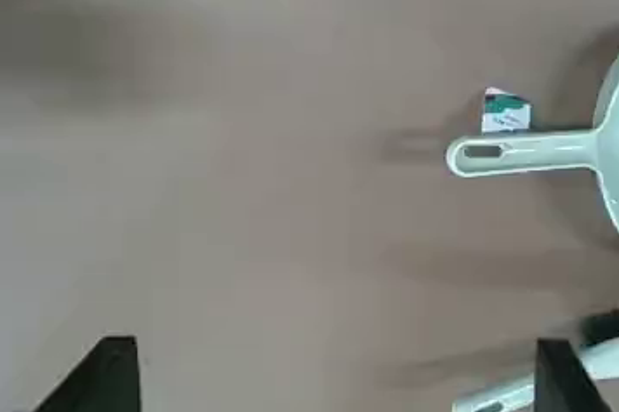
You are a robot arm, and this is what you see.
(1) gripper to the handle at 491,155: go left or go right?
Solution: Going by the photo, right.
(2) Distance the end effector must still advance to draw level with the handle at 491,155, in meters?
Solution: Approx. 0.403 meters.
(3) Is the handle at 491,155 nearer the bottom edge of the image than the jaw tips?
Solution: No.
